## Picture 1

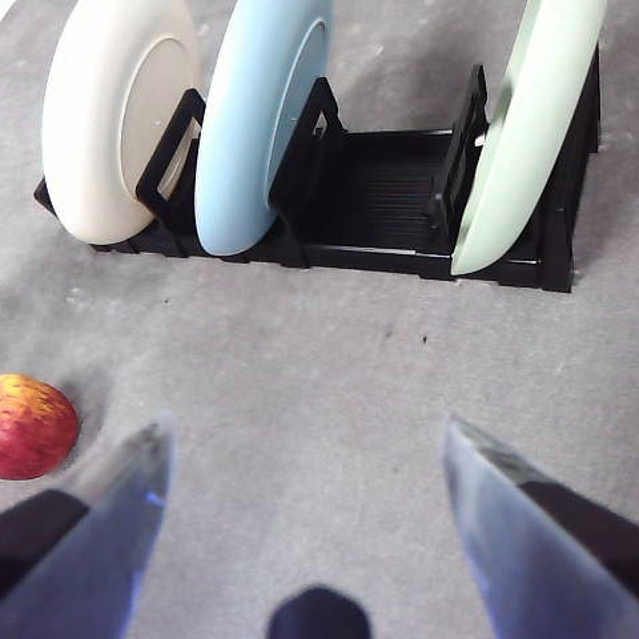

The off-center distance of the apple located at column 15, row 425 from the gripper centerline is 19 centimeters to the left.
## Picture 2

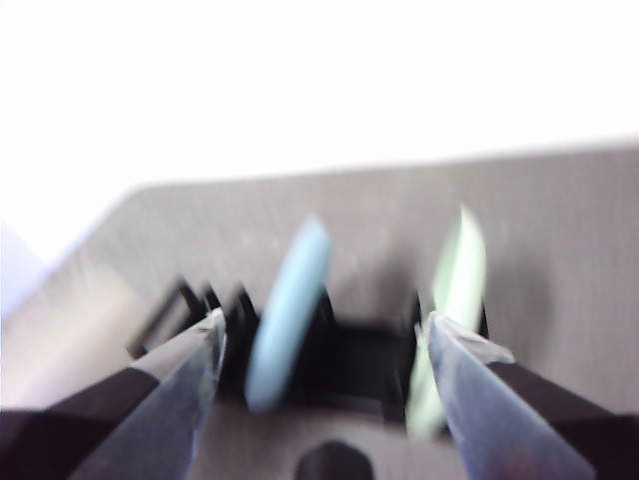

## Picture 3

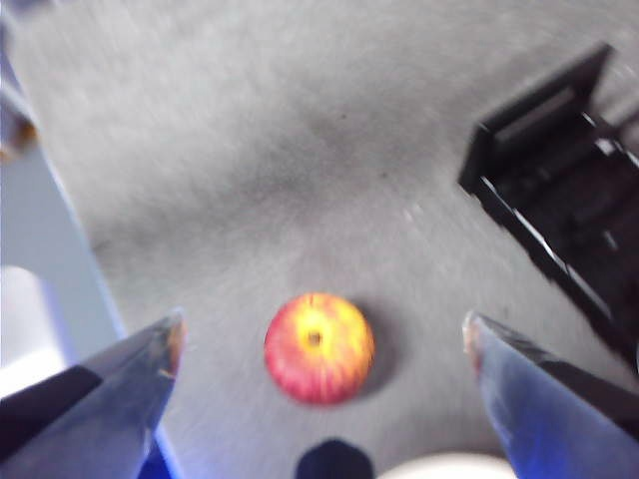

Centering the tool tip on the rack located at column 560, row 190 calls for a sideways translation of 18 centimeters to the right.
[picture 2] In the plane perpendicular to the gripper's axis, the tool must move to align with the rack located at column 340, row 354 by 2 centimeters to the right and 25 centimeters down.
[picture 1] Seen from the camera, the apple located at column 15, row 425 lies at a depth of 39 centimeters.
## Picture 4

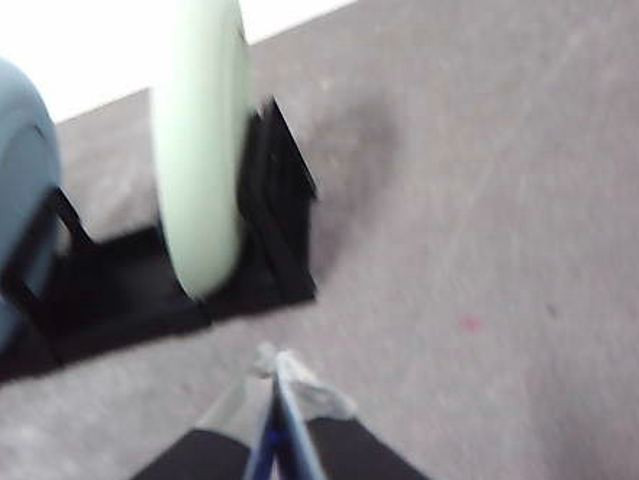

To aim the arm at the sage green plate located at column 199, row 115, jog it 4 centimeters to the left and 2 centimeters up.
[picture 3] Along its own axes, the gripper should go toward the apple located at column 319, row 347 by 0 centimeters to the left and 9 centimeters down.
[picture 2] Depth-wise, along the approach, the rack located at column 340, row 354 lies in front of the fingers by 33 centimeters.
